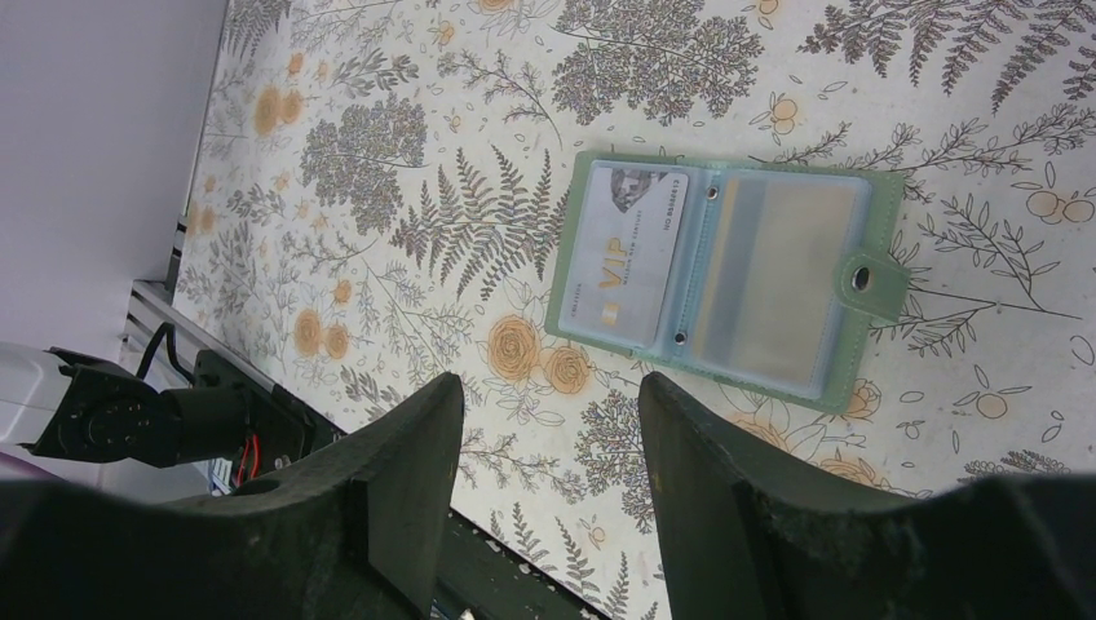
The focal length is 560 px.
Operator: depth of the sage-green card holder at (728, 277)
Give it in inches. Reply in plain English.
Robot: The sage-green card holder at (728, 277) is at a depth of 10.1in.
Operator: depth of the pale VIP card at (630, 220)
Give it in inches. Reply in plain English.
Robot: The pale VIP card at (630, 220) is at a depth of 11.3in.
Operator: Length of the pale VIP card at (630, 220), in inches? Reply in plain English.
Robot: Along its longest axis, the pale VIP card at (630, 220) measures 3.5in.
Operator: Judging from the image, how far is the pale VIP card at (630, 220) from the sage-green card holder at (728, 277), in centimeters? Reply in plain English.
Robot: The straight-line distance between the pale VIP card at (630, 220) and the sage-green card holder at (728, 277) is 6.0cm.
